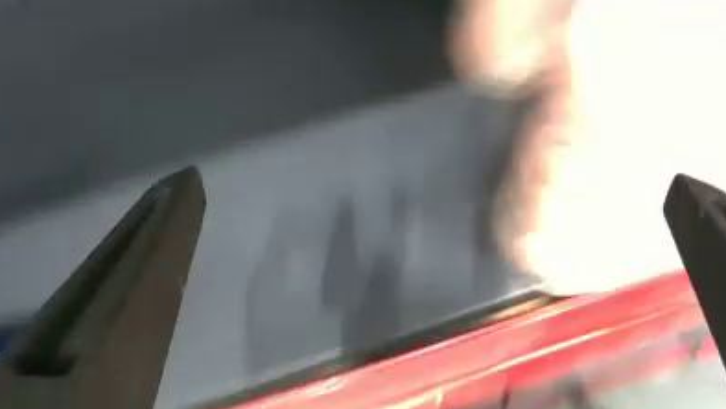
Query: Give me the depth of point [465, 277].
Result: 13.0 inches
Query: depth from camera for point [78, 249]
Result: 14.1 inches
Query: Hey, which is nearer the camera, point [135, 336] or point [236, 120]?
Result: point [135, 336]
